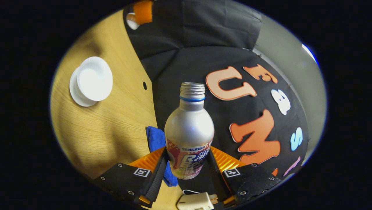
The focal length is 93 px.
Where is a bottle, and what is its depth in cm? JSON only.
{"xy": [188, 131], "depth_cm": 8.6}
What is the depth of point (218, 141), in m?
0.374
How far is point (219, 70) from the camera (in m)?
0.570
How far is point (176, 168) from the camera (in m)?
0.111
